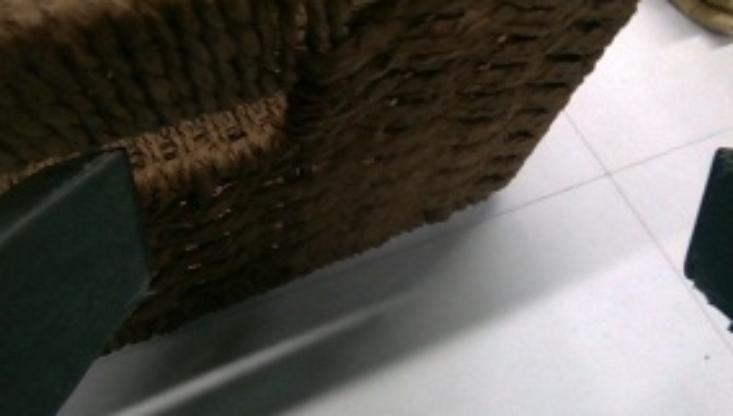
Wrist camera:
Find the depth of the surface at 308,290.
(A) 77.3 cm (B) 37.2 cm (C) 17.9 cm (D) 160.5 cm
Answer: (C) 17.9 cm
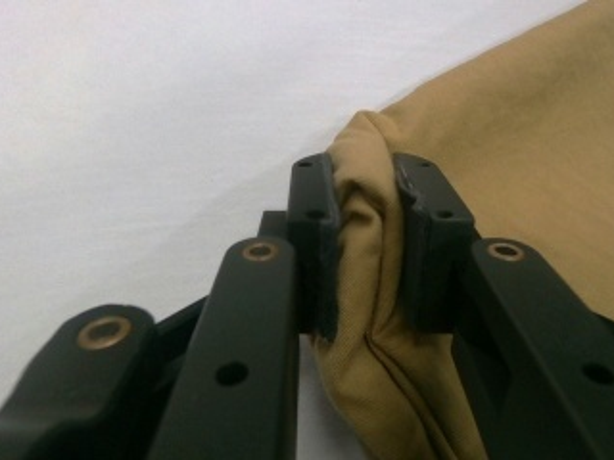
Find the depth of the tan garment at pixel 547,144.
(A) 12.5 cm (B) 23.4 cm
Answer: (A) 12.5 cm
